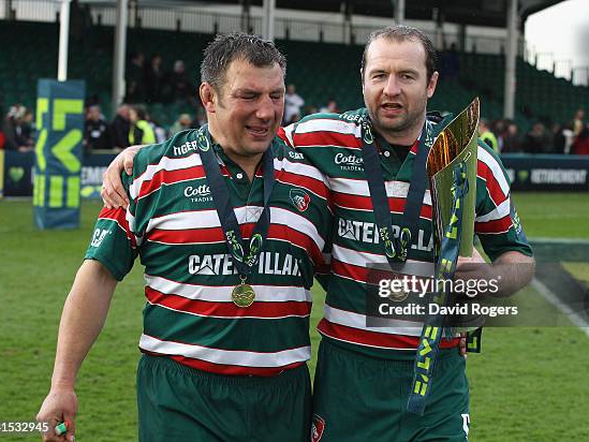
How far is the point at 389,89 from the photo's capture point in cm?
346

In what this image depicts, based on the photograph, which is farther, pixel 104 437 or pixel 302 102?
pixel 302 102

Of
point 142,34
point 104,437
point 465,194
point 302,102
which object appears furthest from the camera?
point 142,34

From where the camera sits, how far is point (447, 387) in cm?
345

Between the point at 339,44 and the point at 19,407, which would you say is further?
the point at 339,44

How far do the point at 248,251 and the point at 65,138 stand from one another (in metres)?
11.0

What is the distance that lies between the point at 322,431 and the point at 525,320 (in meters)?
0.72

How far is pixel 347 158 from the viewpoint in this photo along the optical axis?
3551 mm

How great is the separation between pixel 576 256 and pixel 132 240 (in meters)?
9.02

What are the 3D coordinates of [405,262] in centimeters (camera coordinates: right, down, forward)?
(34, 13, 342)

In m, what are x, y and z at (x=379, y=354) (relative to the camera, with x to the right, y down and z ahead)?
(0.26, 0.41, 3.43)

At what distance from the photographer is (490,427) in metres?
6.27

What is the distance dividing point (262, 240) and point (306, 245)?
185 mm

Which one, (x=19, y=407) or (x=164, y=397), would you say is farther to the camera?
(x=19, y=407)

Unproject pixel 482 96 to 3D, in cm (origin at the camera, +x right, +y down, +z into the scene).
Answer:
(574, -382, 3397)

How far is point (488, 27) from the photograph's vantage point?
3790cm

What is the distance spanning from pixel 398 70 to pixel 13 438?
342 centimetres

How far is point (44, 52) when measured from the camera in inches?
1137

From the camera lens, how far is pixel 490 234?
3632 millimetres

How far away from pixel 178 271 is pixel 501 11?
112 feet

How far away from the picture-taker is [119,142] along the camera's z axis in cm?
1925

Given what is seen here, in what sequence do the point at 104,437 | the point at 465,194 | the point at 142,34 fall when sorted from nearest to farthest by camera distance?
the point at 465,194 → the point at 104,437 → the point at 142,34

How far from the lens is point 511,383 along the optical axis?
728 centimetres
